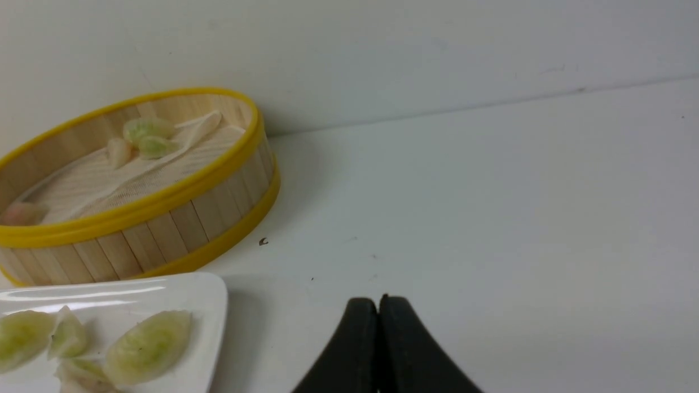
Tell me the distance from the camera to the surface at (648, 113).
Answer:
Approximately 19.1 inches.
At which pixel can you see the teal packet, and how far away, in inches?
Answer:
I can't see the teal packet here.
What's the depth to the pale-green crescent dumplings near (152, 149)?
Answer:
About 21.4 inches.
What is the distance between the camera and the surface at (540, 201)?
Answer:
15.9 inches, roughly.
